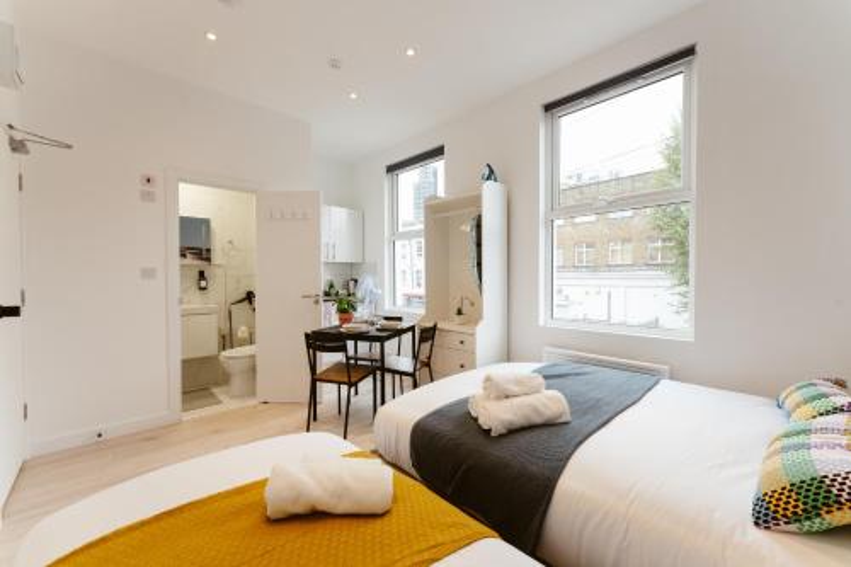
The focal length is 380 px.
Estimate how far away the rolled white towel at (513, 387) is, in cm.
175.1
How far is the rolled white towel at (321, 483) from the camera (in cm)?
97.6
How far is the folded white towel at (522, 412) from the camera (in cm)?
158.3
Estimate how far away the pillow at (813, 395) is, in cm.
161.4
